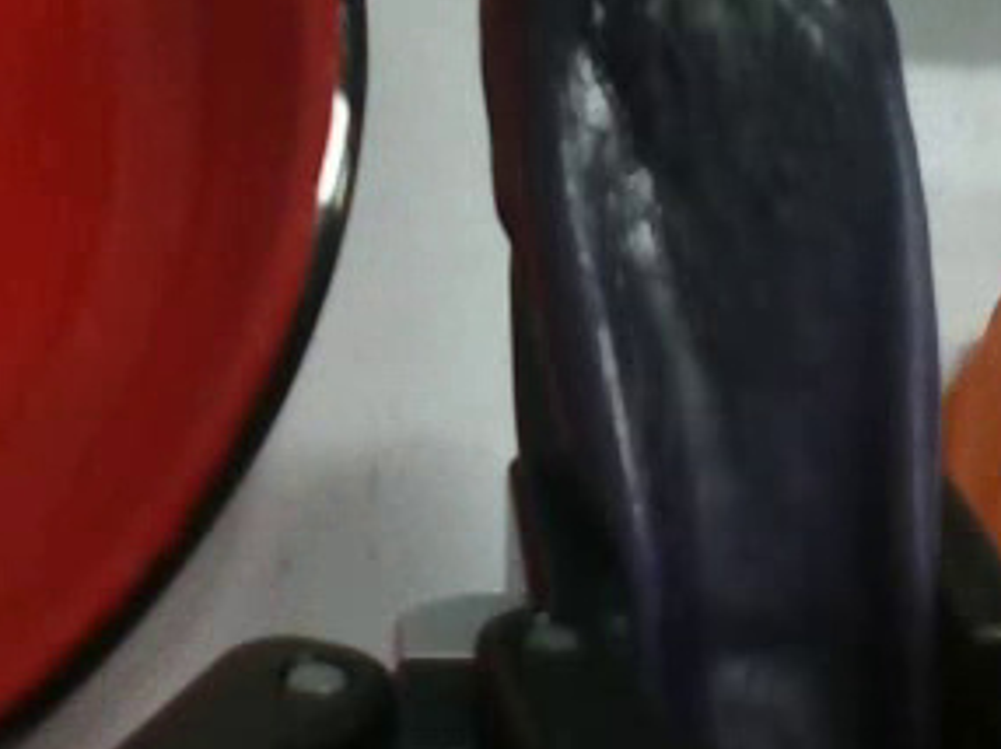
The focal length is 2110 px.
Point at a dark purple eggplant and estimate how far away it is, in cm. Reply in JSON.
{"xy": [712, 204], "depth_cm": 16.0}
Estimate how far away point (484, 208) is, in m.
0.308
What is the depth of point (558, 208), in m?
0.160
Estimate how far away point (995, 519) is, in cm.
26.7
